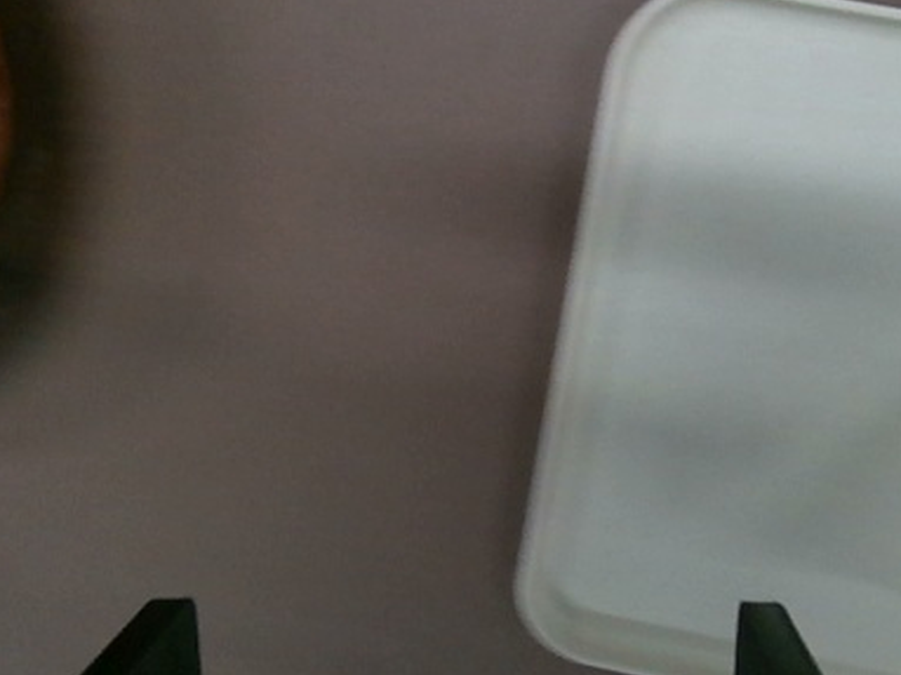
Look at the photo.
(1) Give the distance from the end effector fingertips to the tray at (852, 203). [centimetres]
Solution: roughly 20.6 centimetres
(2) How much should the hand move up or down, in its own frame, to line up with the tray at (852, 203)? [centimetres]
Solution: up by 6.7 centimetres
